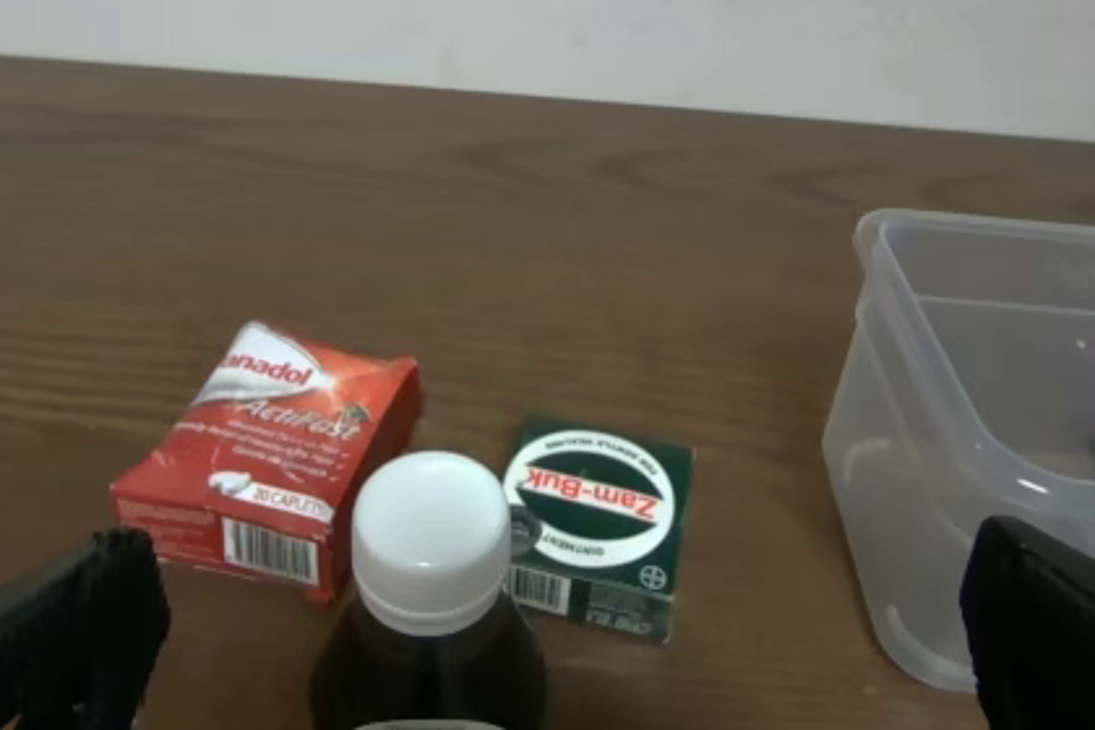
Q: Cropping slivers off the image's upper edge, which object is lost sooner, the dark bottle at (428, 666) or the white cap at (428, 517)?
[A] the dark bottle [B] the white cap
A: B
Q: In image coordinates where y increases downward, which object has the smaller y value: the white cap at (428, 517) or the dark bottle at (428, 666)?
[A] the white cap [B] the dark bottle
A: A
